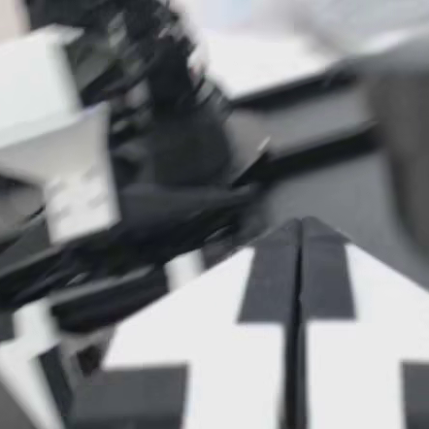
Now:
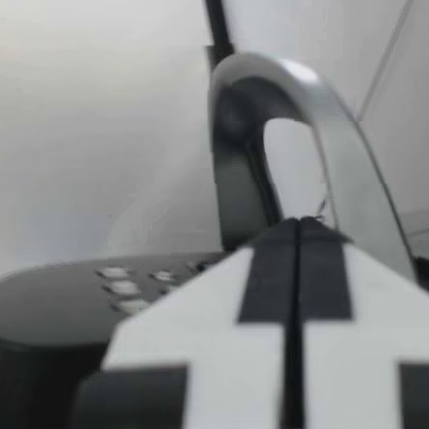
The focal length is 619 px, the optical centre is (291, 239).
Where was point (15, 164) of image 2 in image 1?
out of view
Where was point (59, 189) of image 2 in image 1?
out of view
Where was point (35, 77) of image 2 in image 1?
out of view
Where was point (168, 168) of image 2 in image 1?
out of view
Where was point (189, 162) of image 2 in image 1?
out of view
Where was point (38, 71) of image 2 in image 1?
out of view
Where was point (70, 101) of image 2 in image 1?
out of view
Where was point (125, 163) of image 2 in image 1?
out of view
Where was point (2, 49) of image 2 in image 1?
out of view
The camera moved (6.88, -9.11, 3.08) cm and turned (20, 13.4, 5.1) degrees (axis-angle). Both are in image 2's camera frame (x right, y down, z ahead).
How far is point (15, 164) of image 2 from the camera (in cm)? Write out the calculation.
Match in image 1: out of view, so can't triangulate
Depth ~ 83.1 cm
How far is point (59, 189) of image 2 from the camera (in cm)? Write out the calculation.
Match in image 1: out of view, so can't triangulate
Depth ~ 84.0 cm
